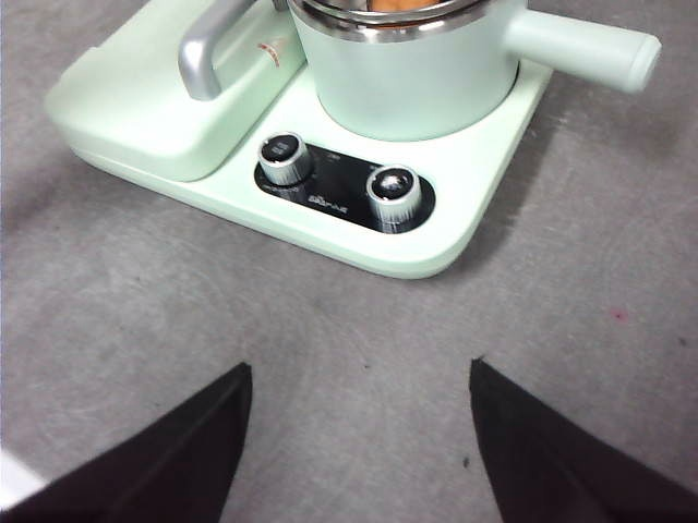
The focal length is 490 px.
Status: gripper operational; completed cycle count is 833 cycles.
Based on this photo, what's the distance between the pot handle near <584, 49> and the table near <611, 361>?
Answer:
around 0.182 m
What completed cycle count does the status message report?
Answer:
The reported completed cycle count is 833 cycles.
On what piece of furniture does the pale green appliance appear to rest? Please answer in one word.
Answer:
Table
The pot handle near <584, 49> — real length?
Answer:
around 0.083 m
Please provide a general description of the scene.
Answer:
A pale green cooking appliance stands on a grey surface, with a covered section on its left and a pot on its right. Two silver knobs are set in a black panel at its front, and something orange is partly visible inside the pot. Two dark gripper fingers extend into the lower part of the view.
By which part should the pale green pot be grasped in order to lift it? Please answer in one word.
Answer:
Handle
